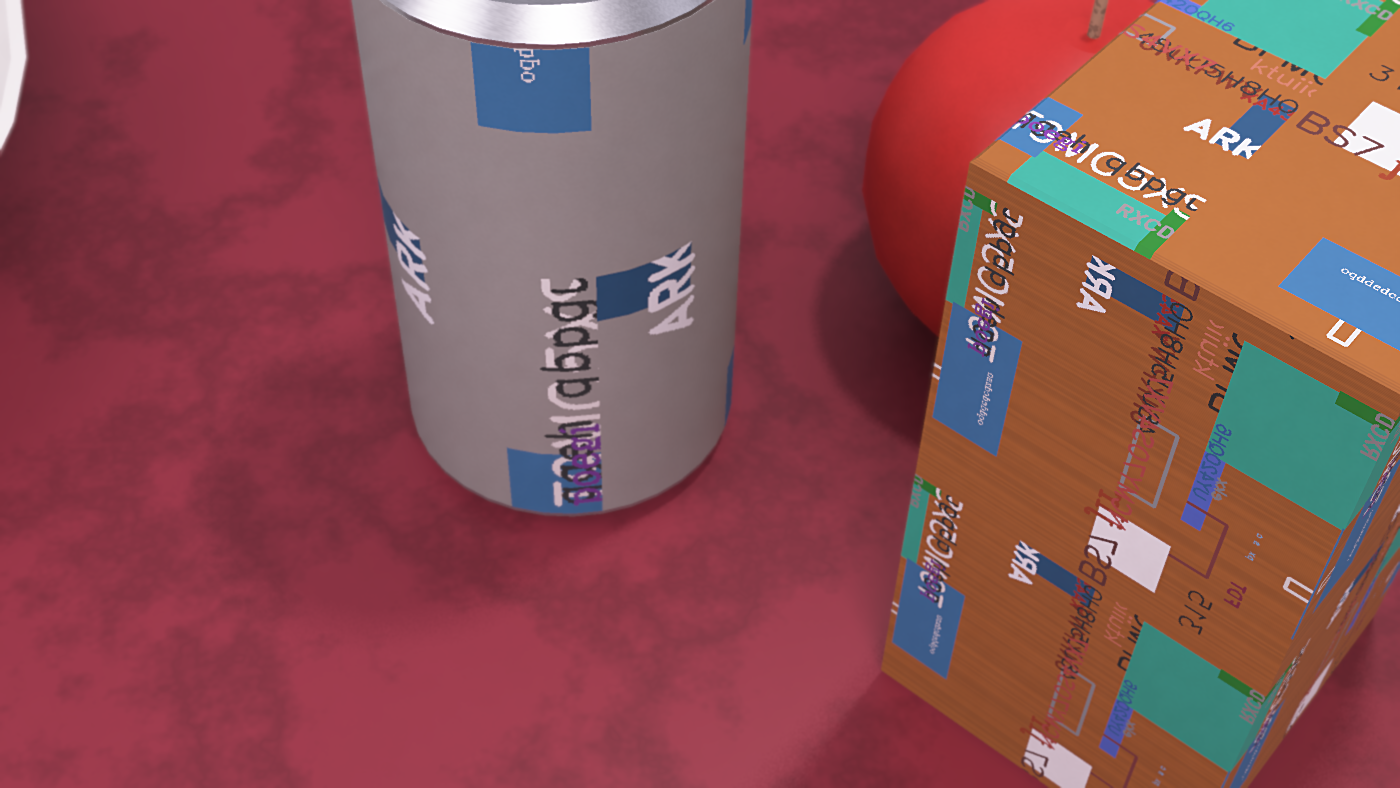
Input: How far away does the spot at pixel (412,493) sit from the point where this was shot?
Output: About 36.3 cm from the camera.
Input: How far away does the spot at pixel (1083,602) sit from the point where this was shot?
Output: About 28.4 cm from the camera.
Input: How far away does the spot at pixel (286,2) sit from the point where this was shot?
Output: About 46.9 cm from the camera.
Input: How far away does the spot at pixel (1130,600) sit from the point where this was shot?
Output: About 27.5 cm from the camera.
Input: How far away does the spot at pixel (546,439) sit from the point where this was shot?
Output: About 33.8 cm from the camera.
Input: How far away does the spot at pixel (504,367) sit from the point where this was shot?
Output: About 32.5 cm from the camera.
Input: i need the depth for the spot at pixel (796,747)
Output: The depth is 32.6 cm.
